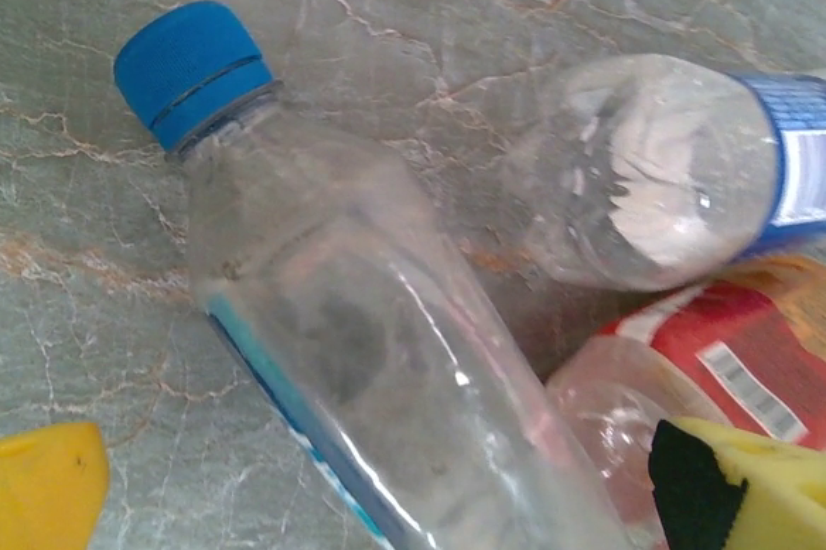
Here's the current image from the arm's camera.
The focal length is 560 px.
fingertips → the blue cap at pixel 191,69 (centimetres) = 7.9
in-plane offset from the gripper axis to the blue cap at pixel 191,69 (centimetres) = left: 3.7, up: 5.5
